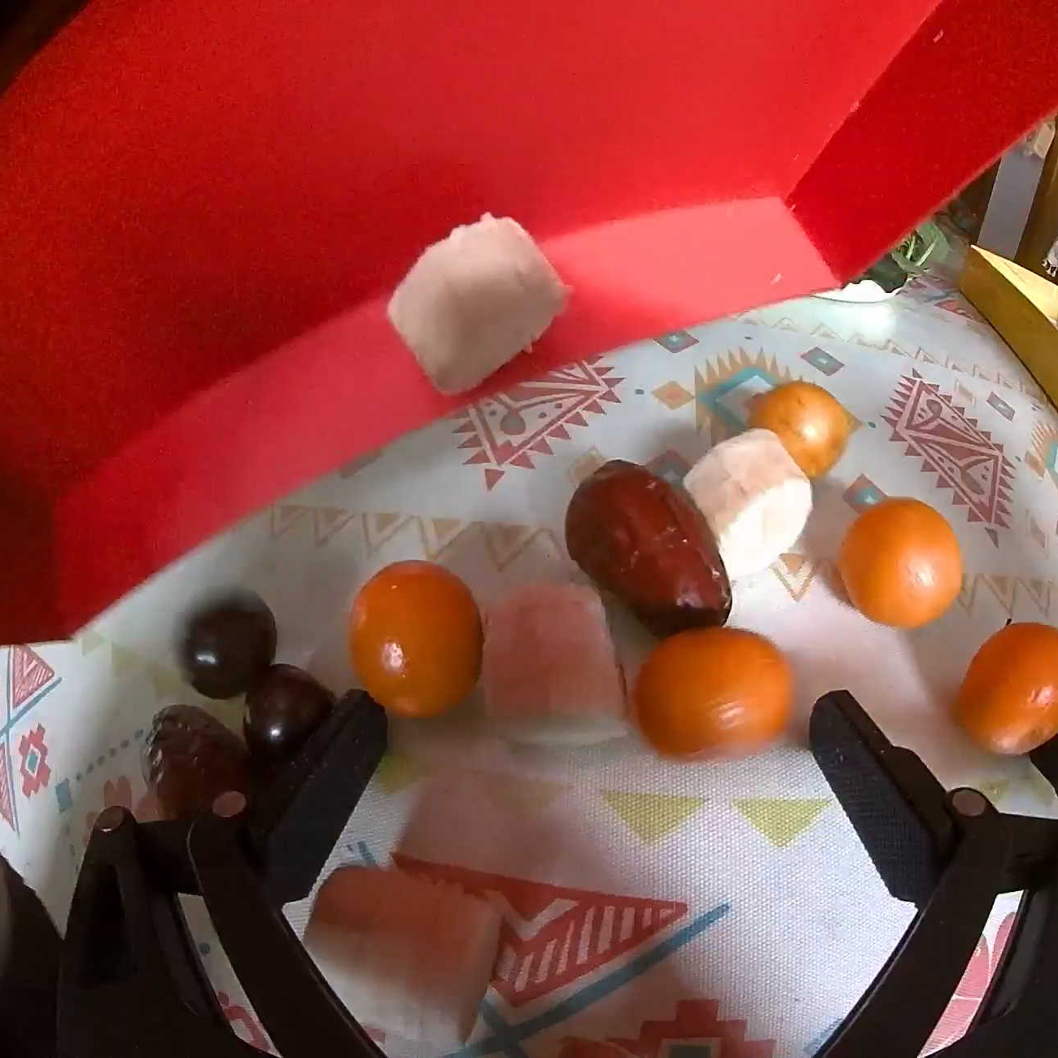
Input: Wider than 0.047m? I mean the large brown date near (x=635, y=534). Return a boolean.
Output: false
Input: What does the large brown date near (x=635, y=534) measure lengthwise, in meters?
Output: 0.045m
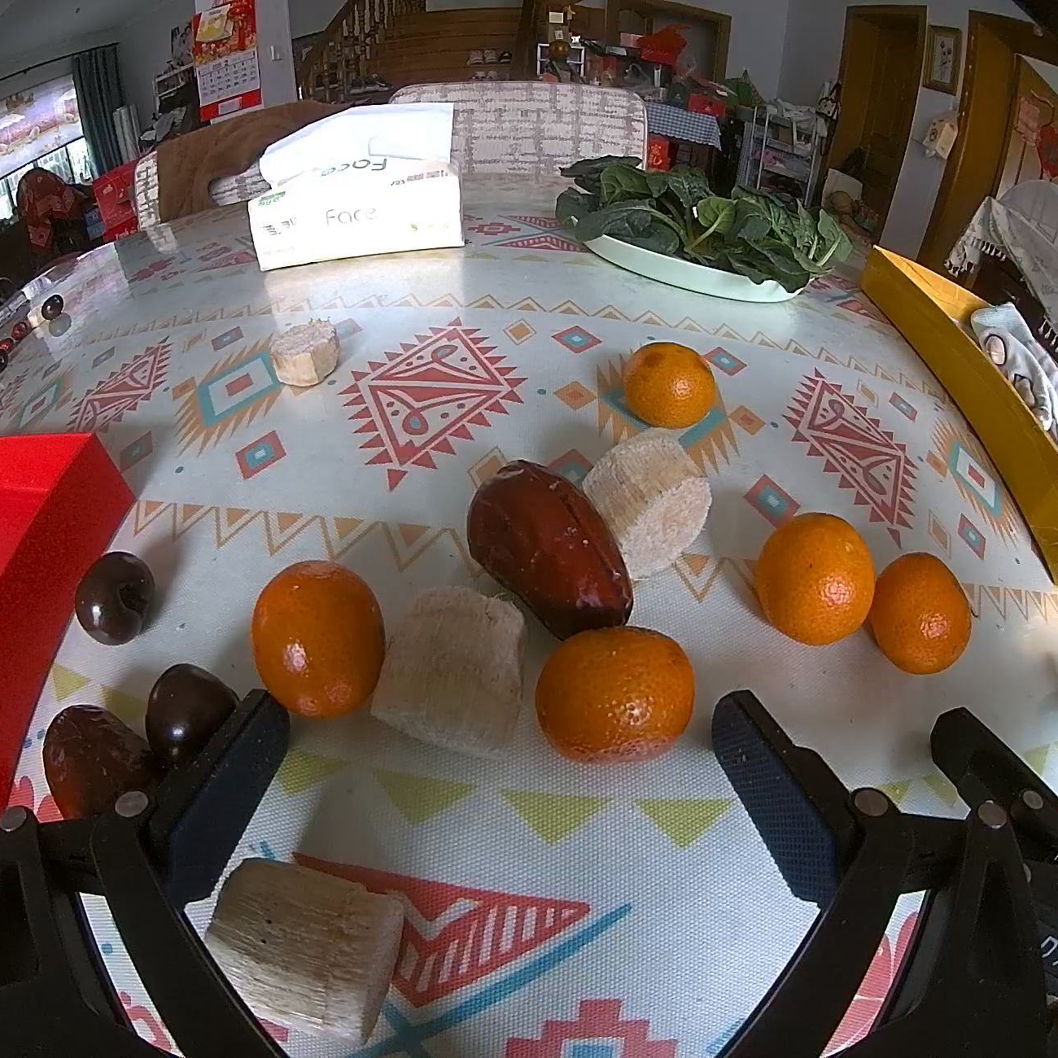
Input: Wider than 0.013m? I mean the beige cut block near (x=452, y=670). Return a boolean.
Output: true
